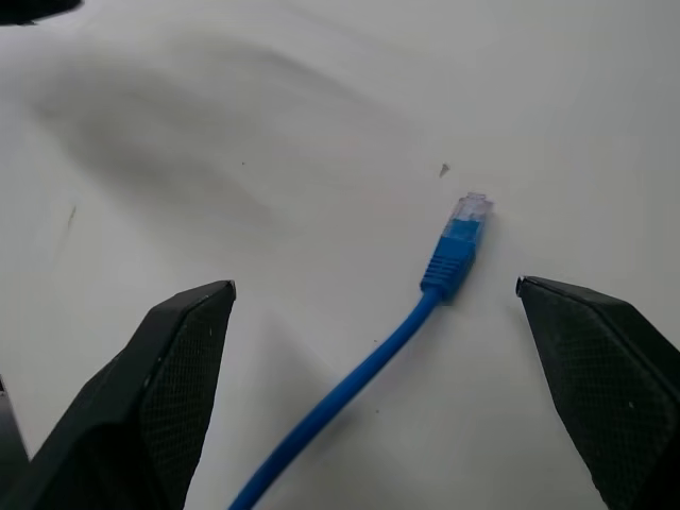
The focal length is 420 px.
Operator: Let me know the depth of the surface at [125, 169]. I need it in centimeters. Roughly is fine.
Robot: The estimated depth of the surface at [125, 169] from the camera is 19 centimeters.
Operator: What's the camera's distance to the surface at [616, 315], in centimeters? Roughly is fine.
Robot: From where the picture was taken, the surface at [616, 315] is about 7 centimeters away.
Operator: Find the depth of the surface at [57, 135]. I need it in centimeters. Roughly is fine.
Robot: The z-distance from the camera to the surface at [57, 135] is 22 centimeters.
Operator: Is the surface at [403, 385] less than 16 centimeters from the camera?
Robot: Yes
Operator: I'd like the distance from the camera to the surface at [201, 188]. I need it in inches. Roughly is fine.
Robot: Relative to the camera, the surface at [201, 188] sits at a depth of 7 inches.
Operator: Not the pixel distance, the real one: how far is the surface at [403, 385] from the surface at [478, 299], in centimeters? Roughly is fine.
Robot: The estimated distance from the surface at [478, 299] to the surface at [403, 385] is 4 centimeters.
